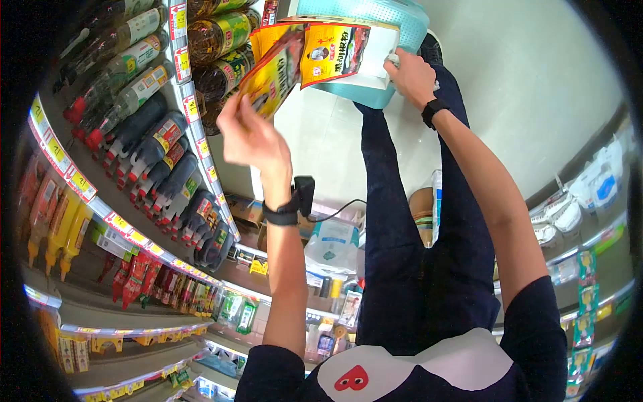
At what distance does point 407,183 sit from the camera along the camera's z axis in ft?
4.123

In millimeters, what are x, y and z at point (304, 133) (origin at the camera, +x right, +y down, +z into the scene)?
(-165, -489, 1254)

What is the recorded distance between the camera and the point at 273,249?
325mm

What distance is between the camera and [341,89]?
1.446ft

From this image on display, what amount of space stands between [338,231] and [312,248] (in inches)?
8.63

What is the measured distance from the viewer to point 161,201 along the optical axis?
490 millimetres

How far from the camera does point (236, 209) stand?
4.959 ft

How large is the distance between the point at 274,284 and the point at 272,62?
13.46 inches

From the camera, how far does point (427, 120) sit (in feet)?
0.975

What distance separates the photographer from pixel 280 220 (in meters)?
0.299

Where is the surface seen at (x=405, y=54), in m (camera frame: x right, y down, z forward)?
(0.141, -0.290, 0.284)

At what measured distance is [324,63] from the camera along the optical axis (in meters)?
0.299

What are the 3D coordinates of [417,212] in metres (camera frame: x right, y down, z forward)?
(0.579, 0.020, 1.273)

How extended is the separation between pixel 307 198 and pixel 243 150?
6.26 inches

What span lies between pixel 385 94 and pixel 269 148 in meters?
0.368

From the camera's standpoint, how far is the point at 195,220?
2.429 ft
